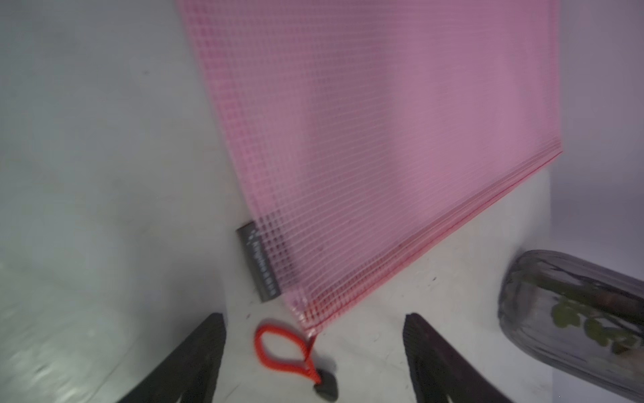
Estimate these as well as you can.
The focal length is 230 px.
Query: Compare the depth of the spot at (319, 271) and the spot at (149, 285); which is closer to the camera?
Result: The spot at (149, 285)
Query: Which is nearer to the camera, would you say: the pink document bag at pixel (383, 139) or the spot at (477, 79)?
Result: The pink document bag at pixel (383, 139)
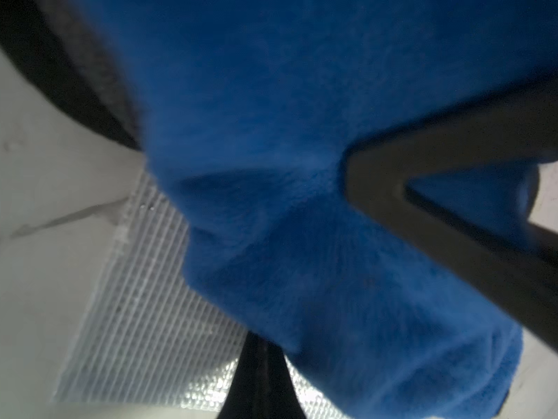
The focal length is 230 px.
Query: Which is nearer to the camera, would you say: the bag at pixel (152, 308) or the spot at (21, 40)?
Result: The spot at (21, 40)
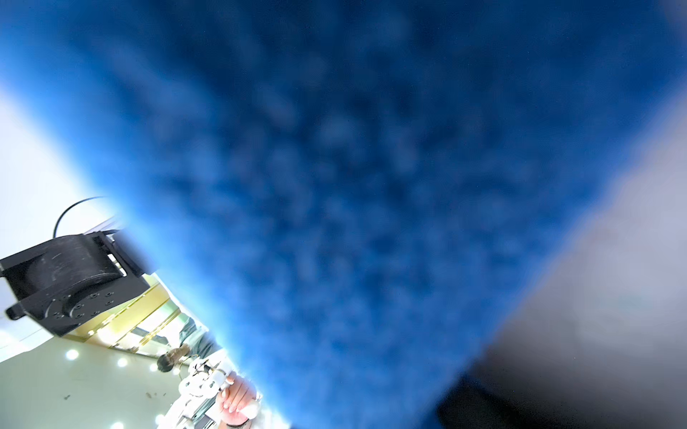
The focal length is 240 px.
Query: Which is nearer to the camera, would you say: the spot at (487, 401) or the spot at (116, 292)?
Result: The spot at (487, 401)
